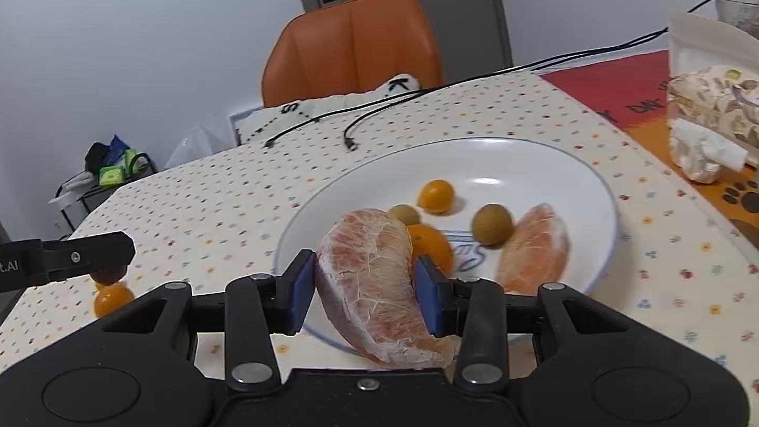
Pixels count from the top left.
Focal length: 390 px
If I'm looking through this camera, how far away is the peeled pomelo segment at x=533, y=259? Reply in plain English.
That's 7.5 in.
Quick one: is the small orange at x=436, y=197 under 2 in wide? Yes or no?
Yes
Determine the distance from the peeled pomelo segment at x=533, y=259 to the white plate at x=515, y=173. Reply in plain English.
approx 3.7 in
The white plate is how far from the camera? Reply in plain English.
Around 10.7 in.
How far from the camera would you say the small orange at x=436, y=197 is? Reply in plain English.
10.8 in.
